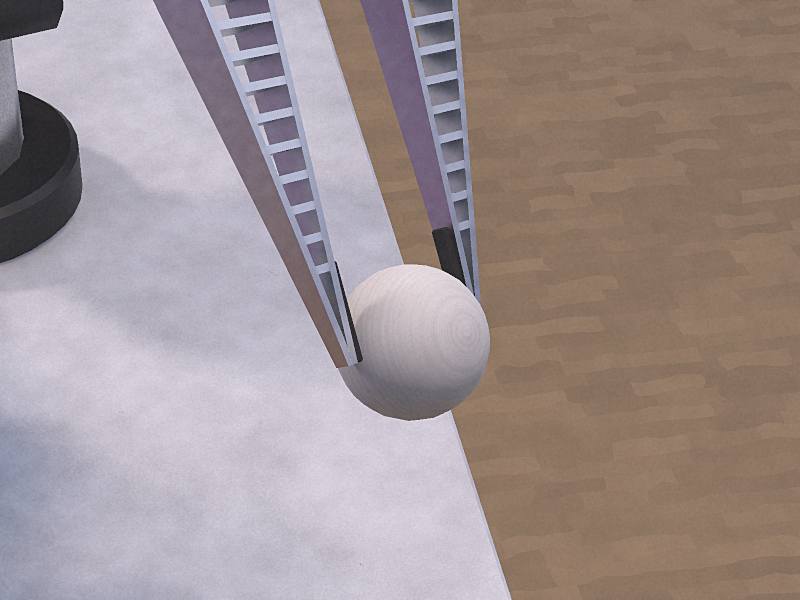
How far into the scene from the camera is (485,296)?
8.114 ft

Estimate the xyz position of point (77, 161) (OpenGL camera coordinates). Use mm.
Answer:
(-177, 76, -1094)

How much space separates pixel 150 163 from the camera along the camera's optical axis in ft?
3.753

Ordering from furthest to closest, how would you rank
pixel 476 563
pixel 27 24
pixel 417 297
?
pixel 27 24
pixel 476 563
pixel 417 297

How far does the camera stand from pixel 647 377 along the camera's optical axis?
2356 millimetres

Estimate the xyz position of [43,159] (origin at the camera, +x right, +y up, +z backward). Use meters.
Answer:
(-0.194, 0.076, -1.083)

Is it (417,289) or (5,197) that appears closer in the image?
(417,289)

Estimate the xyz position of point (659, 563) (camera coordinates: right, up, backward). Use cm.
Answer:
(27.6, -28.0, -211.6)

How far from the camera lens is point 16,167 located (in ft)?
3.533

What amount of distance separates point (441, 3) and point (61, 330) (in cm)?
50.1

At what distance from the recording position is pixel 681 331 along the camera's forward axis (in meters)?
2.425

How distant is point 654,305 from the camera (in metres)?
2.465

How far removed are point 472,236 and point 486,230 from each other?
202.3 centimetres

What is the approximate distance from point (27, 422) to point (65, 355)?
52 millimetres

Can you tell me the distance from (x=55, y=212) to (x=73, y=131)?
2.29 inches

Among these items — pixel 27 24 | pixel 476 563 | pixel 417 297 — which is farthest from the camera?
pixel 27 24

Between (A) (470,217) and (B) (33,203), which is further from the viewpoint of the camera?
(B) (33,203)

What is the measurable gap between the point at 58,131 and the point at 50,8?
0.108m

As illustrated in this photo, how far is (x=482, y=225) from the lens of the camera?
259.1cm

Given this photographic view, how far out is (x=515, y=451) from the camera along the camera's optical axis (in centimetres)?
225.0

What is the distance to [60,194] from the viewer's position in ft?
3.525

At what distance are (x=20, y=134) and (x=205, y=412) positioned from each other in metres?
0.216
